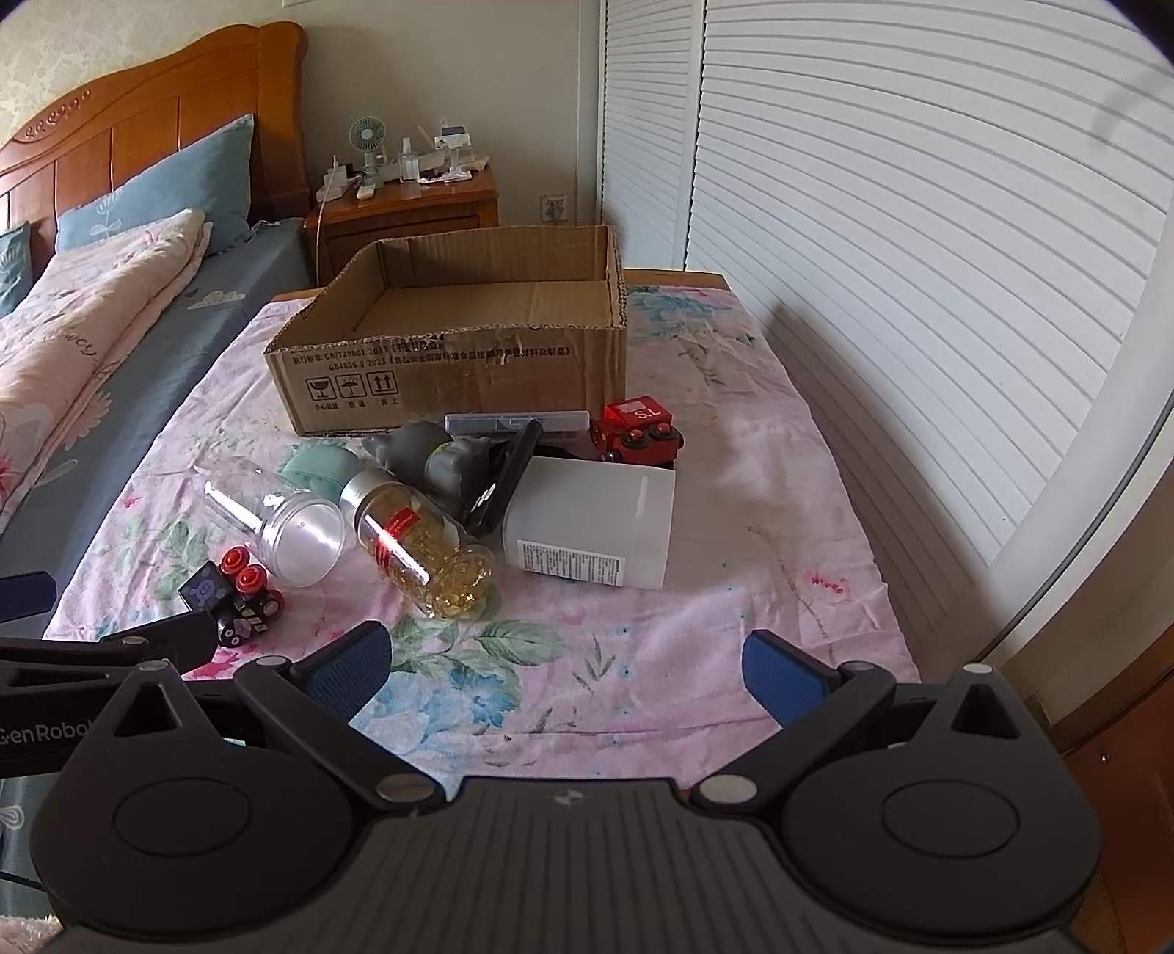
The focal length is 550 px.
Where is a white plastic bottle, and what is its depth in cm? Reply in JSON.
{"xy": [593, 521], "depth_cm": 26.8}
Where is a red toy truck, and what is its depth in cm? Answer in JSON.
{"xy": [633, 432], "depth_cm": 33.0}
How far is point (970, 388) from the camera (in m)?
0.356
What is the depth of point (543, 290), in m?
0.520
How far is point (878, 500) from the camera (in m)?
0.507
